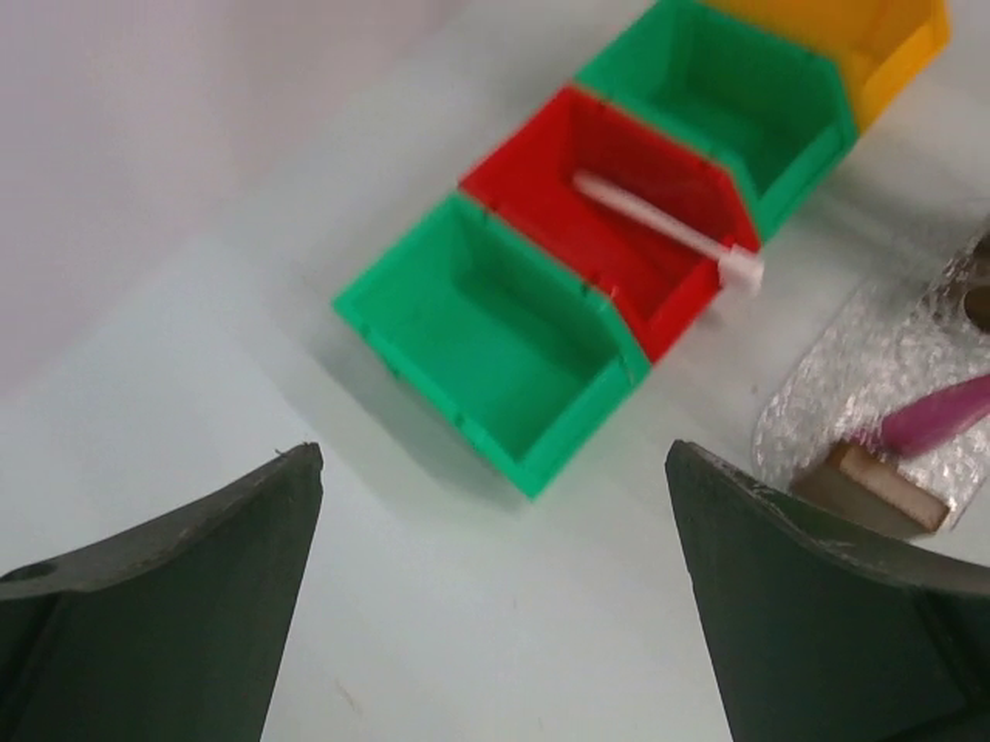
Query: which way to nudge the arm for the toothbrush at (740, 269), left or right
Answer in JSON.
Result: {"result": "right"}
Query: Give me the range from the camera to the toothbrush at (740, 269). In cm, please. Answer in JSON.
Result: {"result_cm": 38.8}
